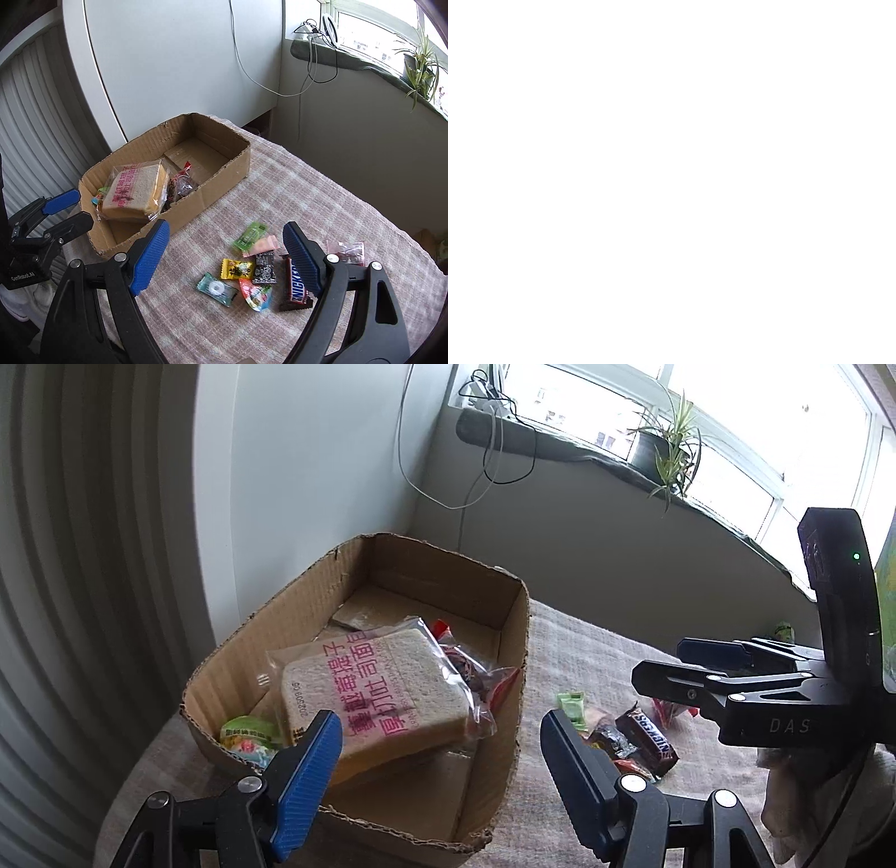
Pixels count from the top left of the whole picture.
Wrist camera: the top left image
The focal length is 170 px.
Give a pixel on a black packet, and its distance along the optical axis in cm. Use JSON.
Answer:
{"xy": [265, 268], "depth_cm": 18.1}

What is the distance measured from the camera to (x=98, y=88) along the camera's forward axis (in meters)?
0.209

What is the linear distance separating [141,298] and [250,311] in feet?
0.450

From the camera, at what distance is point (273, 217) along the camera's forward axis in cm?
23.6

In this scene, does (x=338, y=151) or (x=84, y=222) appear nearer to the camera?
(x=84, y=222)

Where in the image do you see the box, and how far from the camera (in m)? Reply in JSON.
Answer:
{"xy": [218, 185], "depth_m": 0.231}

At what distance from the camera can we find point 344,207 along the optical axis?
233 millimetres

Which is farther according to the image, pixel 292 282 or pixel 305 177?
pixel 305 177

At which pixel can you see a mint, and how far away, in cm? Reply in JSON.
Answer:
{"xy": [217, 289], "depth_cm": 17.2}

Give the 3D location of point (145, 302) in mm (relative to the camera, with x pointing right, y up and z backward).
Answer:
(-101, -159, -159)

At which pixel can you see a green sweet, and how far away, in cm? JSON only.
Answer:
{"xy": [249, 234], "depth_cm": 21.7}

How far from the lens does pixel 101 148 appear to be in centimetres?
38.3

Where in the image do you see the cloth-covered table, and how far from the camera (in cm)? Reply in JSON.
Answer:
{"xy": [322, 190], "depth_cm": 25.9}

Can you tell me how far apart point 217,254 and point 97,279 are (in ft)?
0.572

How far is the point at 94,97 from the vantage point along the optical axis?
0.212 m

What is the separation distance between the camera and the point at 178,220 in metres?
0.210

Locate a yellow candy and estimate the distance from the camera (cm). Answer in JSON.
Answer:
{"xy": [237, 269], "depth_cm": 18.5}

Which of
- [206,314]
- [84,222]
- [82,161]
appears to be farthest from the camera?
[82,161]

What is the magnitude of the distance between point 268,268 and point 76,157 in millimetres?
506

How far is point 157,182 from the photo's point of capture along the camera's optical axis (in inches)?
8.57

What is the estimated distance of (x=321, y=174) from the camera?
0.283 meters

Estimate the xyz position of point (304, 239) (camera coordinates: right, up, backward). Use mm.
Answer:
(47, -37, -90)

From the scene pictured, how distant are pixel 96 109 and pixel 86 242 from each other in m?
0.235
